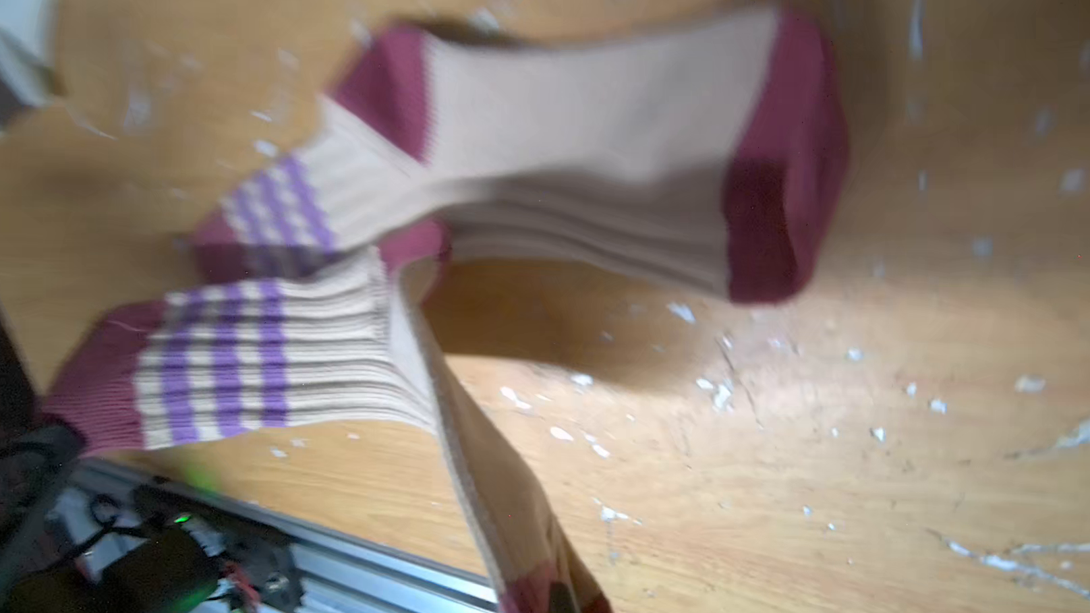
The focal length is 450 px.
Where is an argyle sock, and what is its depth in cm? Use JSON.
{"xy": [650, 156], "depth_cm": 14.8}
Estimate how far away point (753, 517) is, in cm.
17.9
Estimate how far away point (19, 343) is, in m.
0.419
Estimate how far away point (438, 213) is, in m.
0.184
